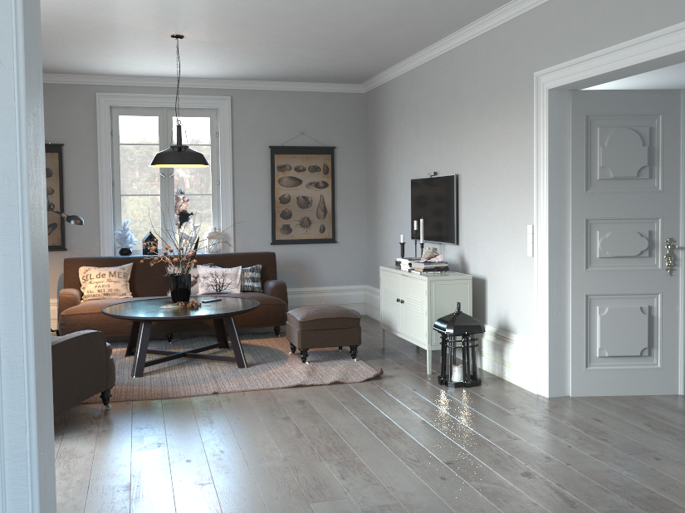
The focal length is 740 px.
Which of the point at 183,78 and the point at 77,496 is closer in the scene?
the point at 77,496

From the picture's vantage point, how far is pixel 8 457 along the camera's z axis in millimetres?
1131

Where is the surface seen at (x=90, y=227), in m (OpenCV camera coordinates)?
(-2.73, -0.32, 7.99)

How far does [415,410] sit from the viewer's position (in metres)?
4.73

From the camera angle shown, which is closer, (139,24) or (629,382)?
(629,382)

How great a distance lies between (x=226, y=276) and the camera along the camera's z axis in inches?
295

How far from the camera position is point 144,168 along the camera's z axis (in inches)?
321

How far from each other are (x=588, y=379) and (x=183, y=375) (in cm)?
300

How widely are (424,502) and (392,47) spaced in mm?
4481

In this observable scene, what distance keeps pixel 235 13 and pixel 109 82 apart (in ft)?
10.1

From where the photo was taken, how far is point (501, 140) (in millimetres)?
5503

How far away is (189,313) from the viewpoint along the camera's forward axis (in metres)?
5.80

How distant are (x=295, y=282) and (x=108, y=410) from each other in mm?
3982

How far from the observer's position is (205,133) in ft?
27.2

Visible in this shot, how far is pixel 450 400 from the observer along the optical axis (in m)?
4.95

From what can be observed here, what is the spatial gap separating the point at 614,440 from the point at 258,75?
18.0 ft

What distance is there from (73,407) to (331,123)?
15.7 feet

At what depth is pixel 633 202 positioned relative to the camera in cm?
491

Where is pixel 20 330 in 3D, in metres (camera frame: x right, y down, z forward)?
(-0.49, 0.11, 1.12)

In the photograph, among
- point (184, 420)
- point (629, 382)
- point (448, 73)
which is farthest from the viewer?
point (448, 73)

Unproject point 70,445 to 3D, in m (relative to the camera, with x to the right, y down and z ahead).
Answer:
(-1.51, 1.05, 4.15)

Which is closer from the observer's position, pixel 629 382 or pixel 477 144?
pixel 629 382

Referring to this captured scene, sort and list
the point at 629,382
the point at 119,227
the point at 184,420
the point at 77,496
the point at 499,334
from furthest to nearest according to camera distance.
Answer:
1. the point at 119,227
2. the point at 499,334
3. the point at 629,382
4. the point at 184,420
5. the point at 77,496
